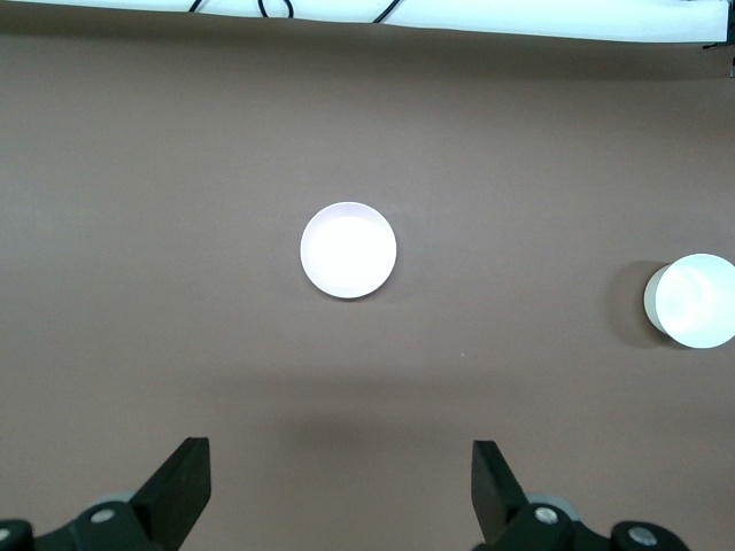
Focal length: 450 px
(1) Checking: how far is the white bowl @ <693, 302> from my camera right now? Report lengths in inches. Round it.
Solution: Looks like 23 in.
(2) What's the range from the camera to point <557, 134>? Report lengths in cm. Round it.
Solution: It's roughly 59 cm from the lens.
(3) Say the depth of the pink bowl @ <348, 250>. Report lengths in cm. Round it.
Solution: It's roughly 58 cm from the lens.
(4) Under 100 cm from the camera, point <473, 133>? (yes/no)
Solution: yes
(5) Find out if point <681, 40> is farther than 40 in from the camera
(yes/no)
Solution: no
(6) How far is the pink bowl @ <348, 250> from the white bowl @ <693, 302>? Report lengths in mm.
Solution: Estimated: 461 mm.
